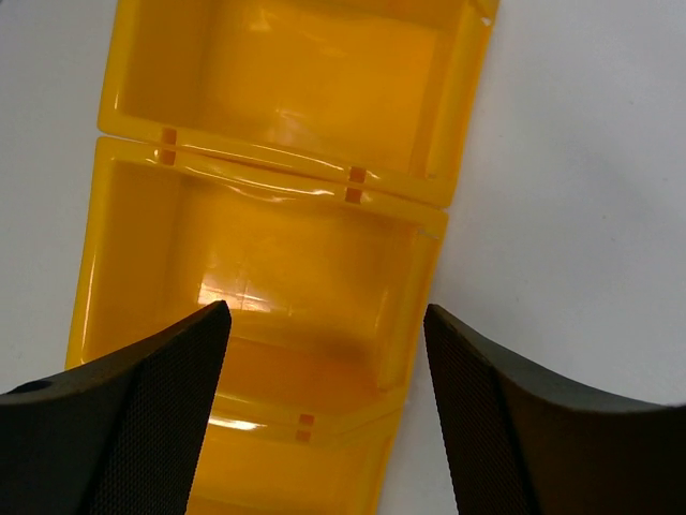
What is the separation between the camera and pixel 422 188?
0.200 m

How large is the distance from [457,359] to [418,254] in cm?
11.9

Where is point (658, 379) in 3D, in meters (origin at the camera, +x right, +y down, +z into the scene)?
(0.212, 0.079, 0.277)

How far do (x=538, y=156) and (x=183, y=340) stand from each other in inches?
9.44

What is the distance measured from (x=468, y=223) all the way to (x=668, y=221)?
0.127 metres

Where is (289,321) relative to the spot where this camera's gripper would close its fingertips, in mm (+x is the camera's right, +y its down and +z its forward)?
(-28, 22, 123)

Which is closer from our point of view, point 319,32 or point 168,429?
point 168,429

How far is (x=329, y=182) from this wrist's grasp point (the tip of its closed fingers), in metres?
0.066

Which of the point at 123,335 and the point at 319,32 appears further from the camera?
the point at 319,32

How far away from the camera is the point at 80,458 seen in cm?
6.8

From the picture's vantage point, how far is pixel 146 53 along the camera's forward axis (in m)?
0.199

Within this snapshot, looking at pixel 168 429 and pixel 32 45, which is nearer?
pixel 168 429

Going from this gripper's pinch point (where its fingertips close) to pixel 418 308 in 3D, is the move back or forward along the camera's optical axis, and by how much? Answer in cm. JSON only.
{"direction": "forward", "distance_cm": 8.1}

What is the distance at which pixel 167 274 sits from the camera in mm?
269

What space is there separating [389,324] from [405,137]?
0.115 m

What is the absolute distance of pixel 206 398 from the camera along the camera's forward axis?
0.419 feet

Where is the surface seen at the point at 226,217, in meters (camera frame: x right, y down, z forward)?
(-0.073, -0.027, 0.268)

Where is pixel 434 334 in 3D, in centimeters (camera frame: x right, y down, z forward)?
(3.0, 2.4, 13.7)

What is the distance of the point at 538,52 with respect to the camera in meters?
0.254

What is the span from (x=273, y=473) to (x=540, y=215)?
24.9 centimetres

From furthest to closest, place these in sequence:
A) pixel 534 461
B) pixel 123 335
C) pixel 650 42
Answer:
1. pixel 650 42
2. pixel 123 335
3. pixel 534 461

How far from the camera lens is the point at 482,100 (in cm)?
25.8

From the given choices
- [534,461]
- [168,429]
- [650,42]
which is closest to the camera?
[534,461]

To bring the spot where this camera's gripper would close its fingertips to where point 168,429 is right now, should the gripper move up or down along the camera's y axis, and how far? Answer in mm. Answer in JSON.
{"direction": "down", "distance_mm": 23}

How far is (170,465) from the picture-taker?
0.103 metres

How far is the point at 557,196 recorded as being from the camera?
0.264 metres

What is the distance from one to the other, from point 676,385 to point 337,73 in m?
0.302
